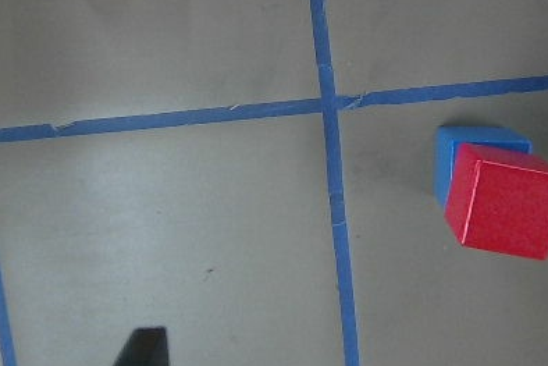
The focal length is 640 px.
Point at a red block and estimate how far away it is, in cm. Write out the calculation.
Location: (502, 205)
Edges: (494, 251), (514, 152)
Apparent size = √((514 − 494)² + (251 − 152)²) = 101 px
Actual size ≈ 5.8 cm
Distance = focal length × actual size / apparent size = 640 × 5.8 / 101 = 36.8 cm
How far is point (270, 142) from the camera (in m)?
0.441
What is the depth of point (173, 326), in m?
0.459
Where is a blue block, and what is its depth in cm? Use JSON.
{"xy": [451, 138], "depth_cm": 39.8}
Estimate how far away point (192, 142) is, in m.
0.442
